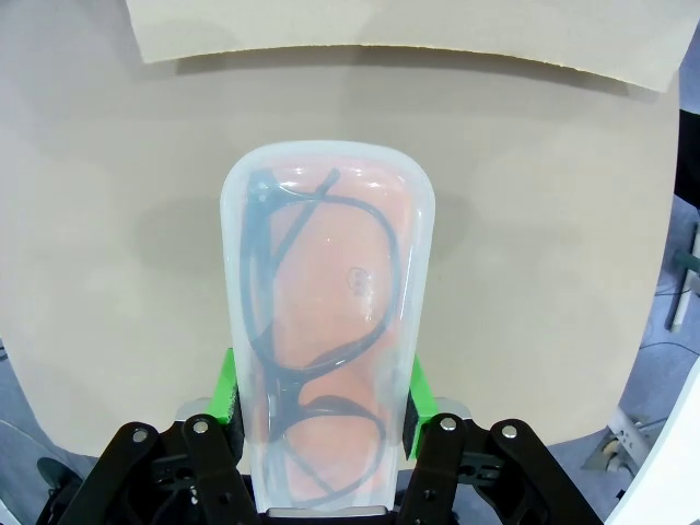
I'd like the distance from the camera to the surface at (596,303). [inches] The depth is 11.0 in.
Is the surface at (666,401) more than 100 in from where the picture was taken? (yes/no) No.
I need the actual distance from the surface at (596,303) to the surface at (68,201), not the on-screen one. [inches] Somewhere around 16.3 in.
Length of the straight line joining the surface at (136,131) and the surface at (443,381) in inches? Close to 11.2 in.
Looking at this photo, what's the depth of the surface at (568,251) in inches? I'd estimate 10.3 in.
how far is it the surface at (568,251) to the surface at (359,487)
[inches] About 8.8 in.
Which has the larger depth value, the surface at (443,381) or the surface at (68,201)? Farther: the surface at (443,381)
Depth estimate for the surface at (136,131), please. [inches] It's roughly 8.6 in from the lens.
